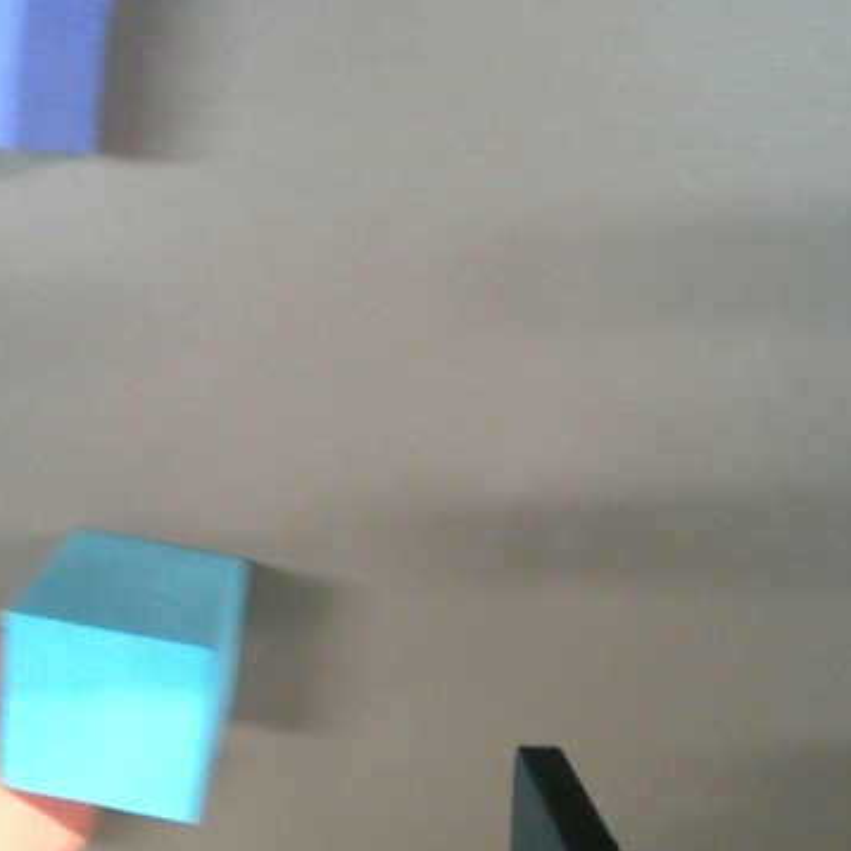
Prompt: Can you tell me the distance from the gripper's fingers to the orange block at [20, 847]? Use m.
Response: 0.150 m.

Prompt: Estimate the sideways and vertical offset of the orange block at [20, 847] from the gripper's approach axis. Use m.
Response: 0.076 m left, then 0.070 m down.

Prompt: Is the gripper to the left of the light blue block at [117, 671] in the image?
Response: No.

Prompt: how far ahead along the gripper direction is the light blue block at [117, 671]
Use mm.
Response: 91 mm.

